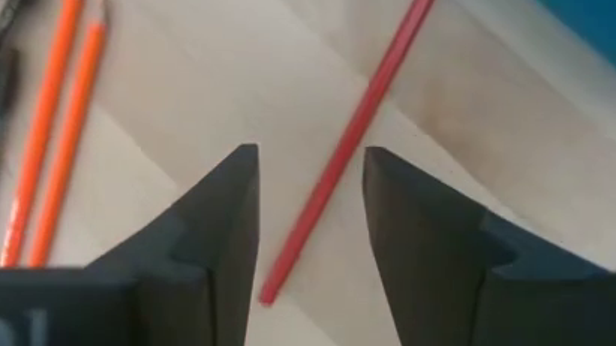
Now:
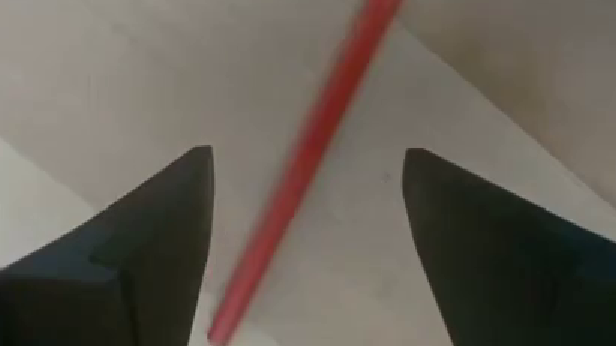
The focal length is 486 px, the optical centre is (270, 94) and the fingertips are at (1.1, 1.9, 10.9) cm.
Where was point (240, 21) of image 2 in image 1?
[299, 97]
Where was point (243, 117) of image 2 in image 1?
[293, 154]
